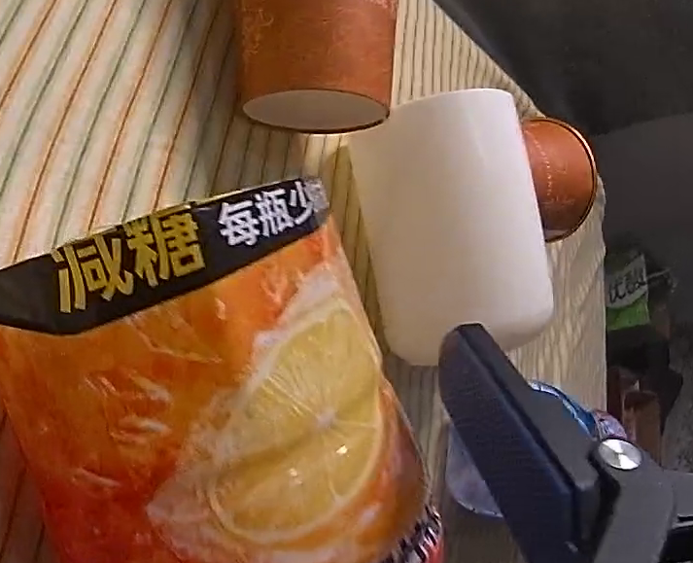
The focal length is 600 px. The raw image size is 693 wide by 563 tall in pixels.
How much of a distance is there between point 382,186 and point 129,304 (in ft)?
0.489

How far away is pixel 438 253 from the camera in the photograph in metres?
0.212

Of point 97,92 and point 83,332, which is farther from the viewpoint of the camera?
point 97,92

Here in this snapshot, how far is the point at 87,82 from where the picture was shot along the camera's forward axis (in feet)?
0.521

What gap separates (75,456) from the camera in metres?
0.090

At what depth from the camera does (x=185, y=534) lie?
0.089 m

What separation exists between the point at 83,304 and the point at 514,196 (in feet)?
0.555

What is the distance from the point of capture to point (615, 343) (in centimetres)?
85.5

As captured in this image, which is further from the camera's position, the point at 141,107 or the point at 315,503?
the point at 141,107

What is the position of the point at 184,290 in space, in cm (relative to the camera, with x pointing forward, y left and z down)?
(8.8, 2.4, 0.2)

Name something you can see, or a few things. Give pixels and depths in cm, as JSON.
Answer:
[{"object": "orange-red lemon-print drink cup", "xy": [221, 450], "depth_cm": 9.0}]

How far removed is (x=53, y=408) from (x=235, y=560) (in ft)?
0.129

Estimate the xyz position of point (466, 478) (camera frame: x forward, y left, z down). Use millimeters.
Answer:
(260, -57, 90)

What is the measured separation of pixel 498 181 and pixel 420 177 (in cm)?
2.9

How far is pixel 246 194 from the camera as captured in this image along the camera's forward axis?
0.095 meters

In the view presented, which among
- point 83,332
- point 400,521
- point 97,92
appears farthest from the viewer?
point 97,92

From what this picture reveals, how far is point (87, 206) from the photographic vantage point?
0.507 ft

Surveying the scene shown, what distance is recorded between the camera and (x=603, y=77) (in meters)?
0.499
